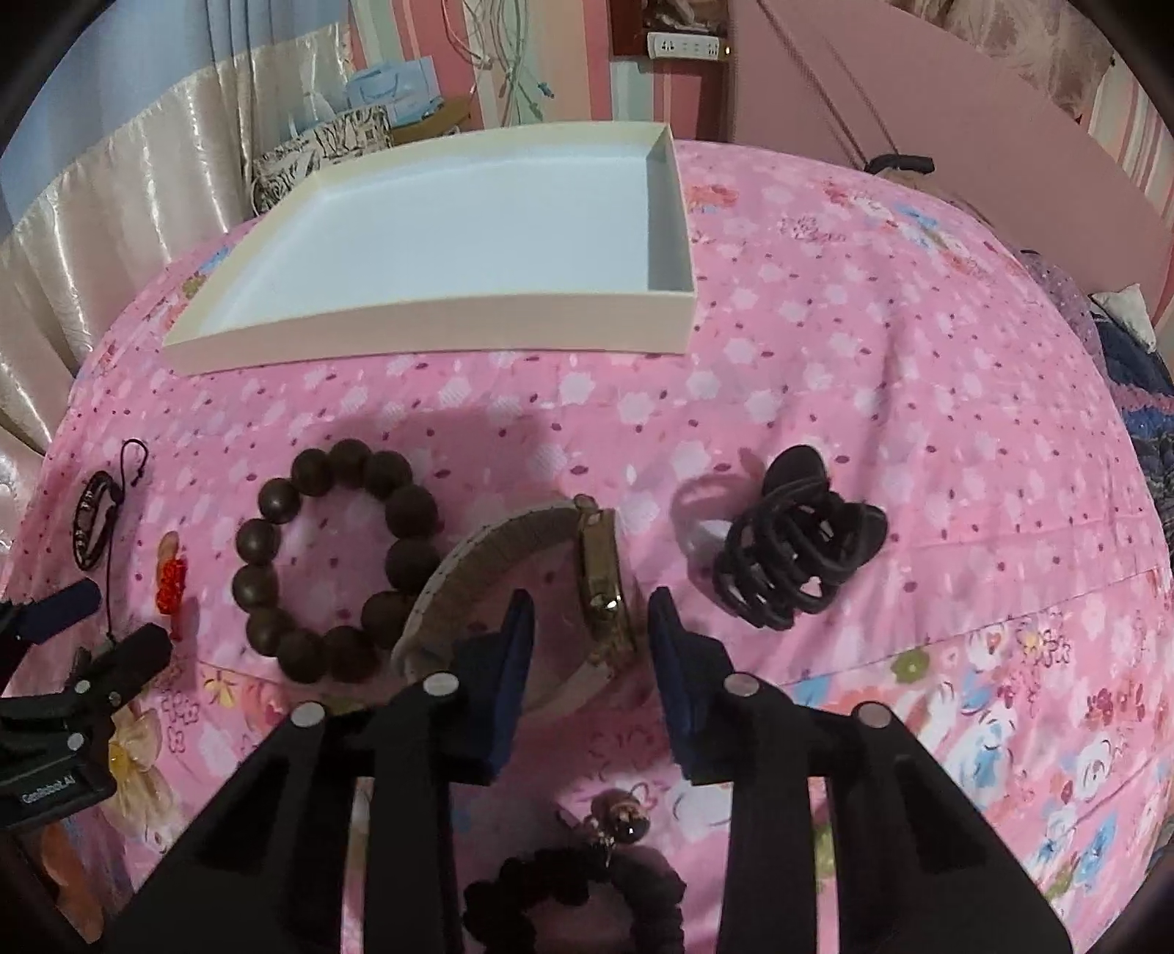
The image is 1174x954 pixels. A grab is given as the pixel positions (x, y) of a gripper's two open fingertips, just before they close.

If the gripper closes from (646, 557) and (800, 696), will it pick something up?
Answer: No

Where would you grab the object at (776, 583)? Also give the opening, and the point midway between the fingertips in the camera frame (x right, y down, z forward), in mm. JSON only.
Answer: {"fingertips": [[712, 496], [857, 591]], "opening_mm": 58, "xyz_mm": [63, 20, 133]}

